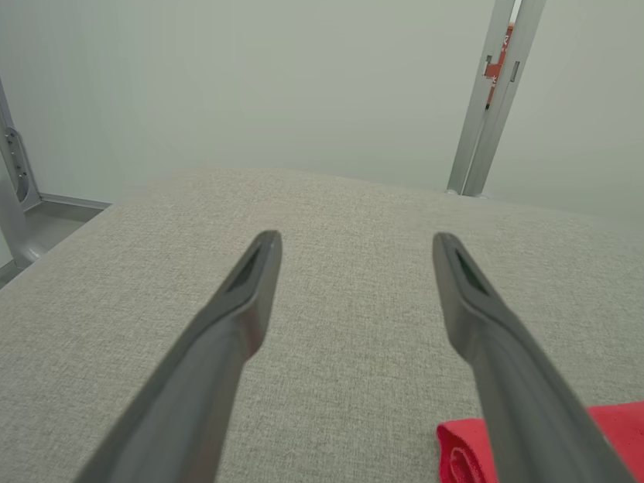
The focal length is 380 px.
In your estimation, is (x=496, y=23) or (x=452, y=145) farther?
(x=452, y=145)

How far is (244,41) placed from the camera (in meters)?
0.692

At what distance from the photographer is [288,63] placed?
700 millimetres

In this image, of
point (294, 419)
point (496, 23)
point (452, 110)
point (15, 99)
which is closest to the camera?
point (294, 419)

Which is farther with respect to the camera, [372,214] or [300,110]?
[300,110]

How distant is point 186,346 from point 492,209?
16.79 inches

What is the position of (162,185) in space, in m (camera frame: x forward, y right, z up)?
(0.457, -0.188, 0.067)

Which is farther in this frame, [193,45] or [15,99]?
[15,99]

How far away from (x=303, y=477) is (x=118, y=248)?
249mm

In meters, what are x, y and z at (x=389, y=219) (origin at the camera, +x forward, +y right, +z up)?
(0.388, 0.071, 0.023)

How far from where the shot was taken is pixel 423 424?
0.210 m

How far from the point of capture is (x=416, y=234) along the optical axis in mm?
364

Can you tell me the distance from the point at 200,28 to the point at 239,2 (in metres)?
0.090

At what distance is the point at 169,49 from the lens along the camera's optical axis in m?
0.725

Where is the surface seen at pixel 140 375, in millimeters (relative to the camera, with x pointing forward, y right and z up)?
(230, -106, -79)

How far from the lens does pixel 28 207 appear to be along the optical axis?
964 mm

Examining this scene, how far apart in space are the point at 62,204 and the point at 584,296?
112.0 cm

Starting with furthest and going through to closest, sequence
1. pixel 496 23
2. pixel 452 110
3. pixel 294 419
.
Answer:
pixel 452 110
pixel 496 23
pixel 294 419

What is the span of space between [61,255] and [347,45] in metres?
0.563

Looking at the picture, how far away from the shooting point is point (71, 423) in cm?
20.6

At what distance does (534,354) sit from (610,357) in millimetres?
250

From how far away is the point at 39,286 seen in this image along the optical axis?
29.8 centimetres

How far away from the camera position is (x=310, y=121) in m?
0.753
